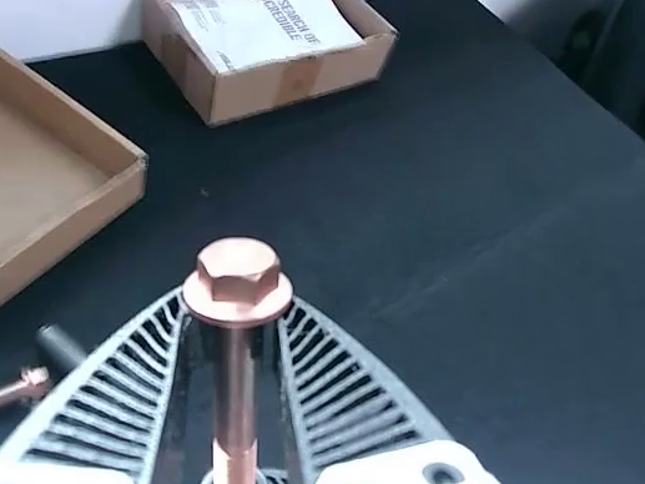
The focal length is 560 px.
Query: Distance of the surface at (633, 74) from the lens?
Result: About 0.779 m from the camera.
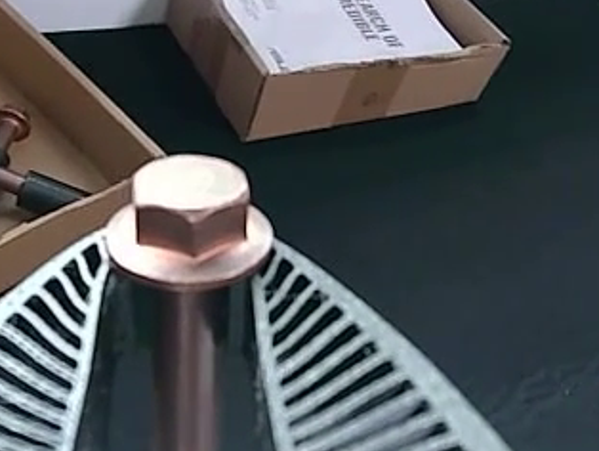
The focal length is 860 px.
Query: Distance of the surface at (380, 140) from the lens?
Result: About 0.496 m from the camera.
